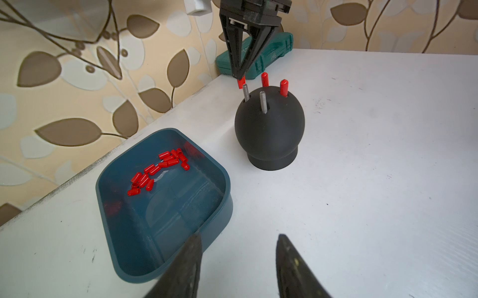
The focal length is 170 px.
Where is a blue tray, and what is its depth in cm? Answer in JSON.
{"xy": [228, 204], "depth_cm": 22.5}
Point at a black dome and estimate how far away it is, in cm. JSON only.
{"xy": [269, 134], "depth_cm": 23.9}
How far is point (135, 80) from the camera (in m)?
0.476
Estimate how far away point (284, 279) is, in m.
0.077
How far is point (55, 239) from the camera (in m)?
0.315
